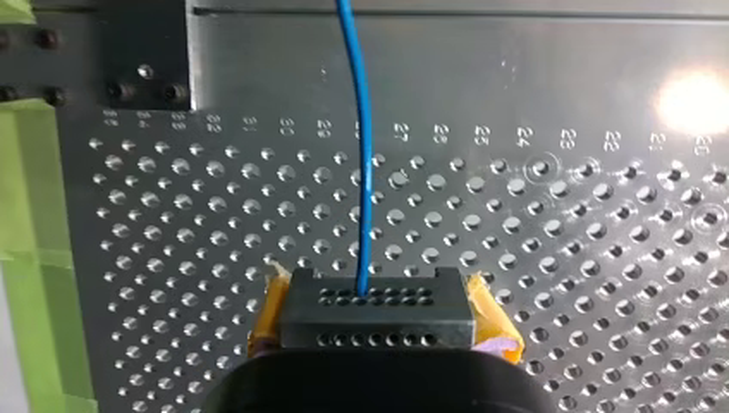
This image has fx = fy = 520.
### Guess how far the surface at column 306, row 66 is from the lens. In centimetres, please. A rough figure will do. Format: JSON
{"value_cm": 26}

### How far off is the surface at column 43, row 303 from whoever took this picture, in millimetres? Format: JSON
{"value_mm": 326}

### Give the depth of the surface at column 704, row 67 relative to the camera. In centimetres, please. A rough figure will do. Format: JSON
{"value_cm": 23}

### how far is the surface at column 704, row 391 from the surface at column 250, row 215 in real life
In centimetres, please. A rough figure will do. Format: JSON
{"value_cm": 26}

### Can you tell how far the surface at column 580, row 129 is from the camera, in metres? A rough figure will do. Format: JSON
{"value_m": 0.25}

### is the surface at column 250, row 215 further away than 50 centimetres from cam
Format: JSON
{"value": false}

